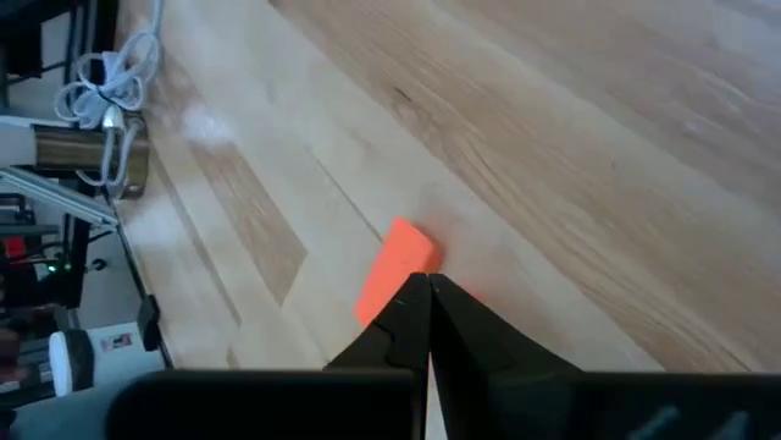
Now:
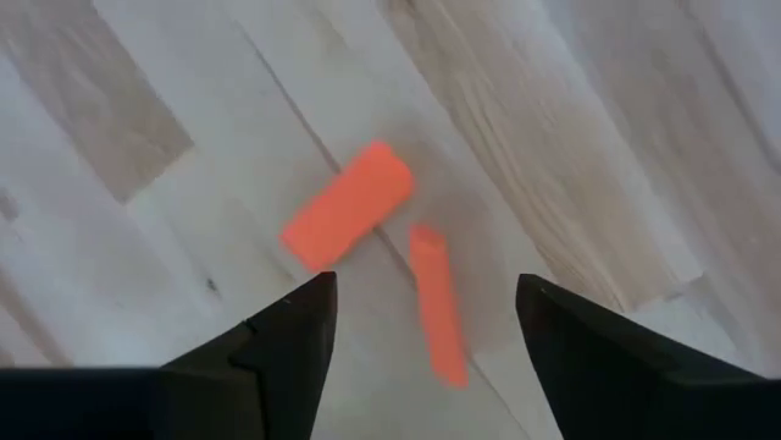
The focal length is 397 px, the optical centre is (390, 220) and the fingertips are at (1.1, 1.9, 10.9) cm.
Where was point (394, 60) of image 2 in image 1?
[408, 146]
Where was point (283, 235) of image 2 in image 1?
[352, 309]
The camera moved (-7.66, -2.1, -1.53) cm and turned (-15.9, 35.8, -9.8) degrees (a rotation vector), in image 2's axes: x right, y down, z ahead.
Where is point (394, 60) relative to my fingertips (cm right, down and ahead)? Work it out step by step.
In image 1: (408, 146)
Lens distortion: small
Without the rotation = (408, 146) rotated by (15.9, -35.8, 9.8) degrees = (146, -29)
Parallax in x = 146 − 394 = -248 px
Pixels from centre = 146 − 390 = -244 px
Depth = (focal length × move right − pixels from centre × move ahead) ÷ parallax = (397 × (-7.66) − (-244) × (-1.53)) ÷ (-248) = (-3041.02 − 373.32) ÷ (-248) = -3414.34 ÷ (-248) = 13.8 cm
Right of the camera = (x − centre x) × depth ÷ focal length = (394 − 390) × 13.8 ÷ 397 = 0.1 cm
Down from the camera = (y − centre y) × depth ÷ focal length = (60 − 220) × 13.8 ÷ 397 = -5.6 cm
From the fingertips = (right, down, depth) − fingertips = (0.1, -5.6, 13.8) − (1.1, 1.9, 10.9) = (-1.0, -7.5, 2.9) cm
Between the fingers? no
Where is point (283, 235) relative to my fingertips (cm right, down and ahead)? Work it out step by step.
In image 1: (352, 309)
Lens distortion: small
Without the rotation = (352, 309) rotated by (15.9, -35.8, 9.8) degrees = (36, 168)
Parallax in x = 36 − 283 = -247 px
Pixels from centre = 36 − 390 = -354 px
Depth = (focal length × move right − pixels from centre × move ahead) ÷ parallax = (397 × (-7.66) − (-354) × (-1.53)) ÷ (-247) = (-3041.02 − 541.62) ÷ (-247) = -3582.64 ÷ (-247) = 14.5 cm
Right of the camera = (x − centre x) × depth ÷ focal length = (283 − 390) × 14.5 ÷ 397 = -3.9 cm
Down from the camera = (y − centre y) × depth ÷ focal length = (235 − 220) × 14.5 ÷ 397 = 0.5 cm
From the fingertips = (right, down, depth) − fingertips = (-3.9, 0.5, 14.5) − (1.1, 1.9, 10.9) = (-5.0, -1.4, 3.6) cm
Between the fingers? no
